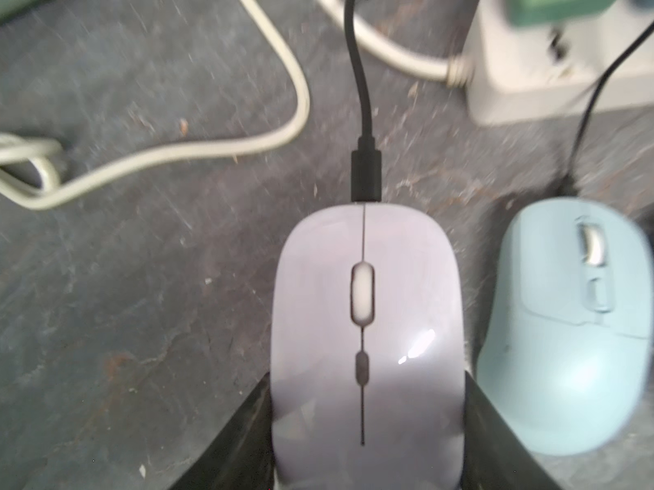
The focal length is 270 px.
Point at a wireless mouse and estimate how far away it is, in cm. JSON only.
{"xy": [564, 358], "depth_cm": 10.4}
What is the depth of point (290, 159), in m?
0.16
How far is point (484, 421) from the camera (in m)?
0.07
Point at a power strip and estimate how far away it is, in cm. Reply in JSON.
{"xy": [537, 67], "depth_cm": 11.8}
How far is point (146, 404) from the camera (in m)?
0.16
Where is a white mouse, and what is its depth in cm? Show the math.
Position in the image: (368, 359)
Opposite edges: (271, 346), (463, 346)
Size in pixels = 463 − 271 = 192 px
True size ≈ 5.2 cm
Distance from the camera = focal length × true size ÷ size in pixels = 270 × 5.2 ÷ 192 = 7.3 cm
